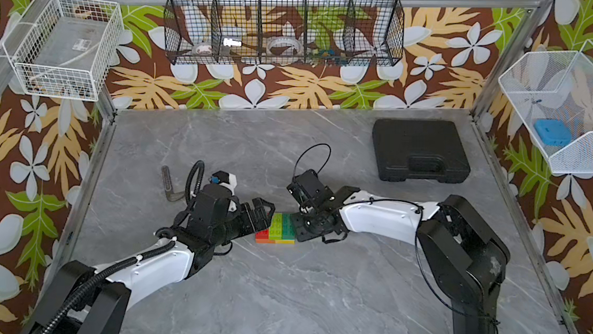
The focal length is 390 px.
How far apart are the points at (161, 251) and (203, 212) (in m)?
0.122
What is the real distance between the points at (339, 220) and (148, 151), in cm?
66.4
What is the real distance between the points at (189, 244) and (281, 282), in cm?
32.1
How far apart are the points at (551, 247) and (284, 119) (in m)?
0.778
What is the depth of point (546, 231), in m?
0.962
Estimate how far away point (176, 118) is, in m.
1.225
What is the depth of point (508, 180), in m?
1.120
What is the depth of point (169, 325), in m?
0.833
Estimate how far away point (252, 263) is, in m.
0.920
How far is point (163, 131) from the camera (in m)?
1.186
